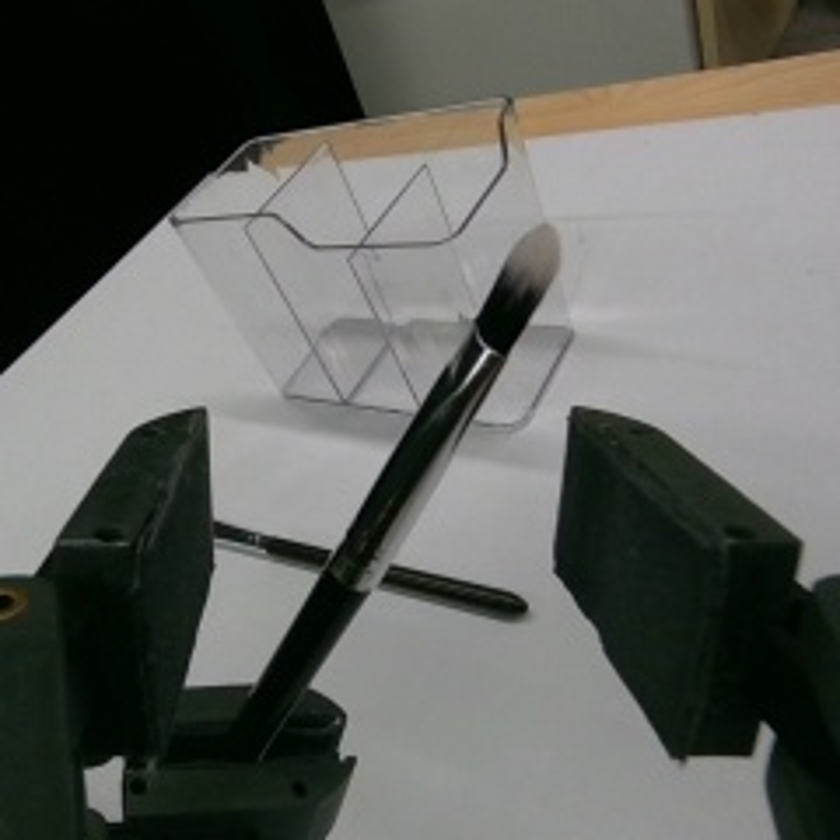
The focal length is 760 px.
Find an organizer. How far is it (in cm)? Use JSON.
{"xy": [355, 250], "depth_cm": 25.3}
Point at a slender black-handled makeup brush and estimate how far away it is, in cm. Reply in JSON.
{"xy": [460, 593], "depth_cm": 23.9}
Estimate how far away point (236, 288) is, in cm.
31.2
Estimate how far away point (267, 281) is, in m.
0.29
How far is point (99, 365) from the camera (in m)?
0.47
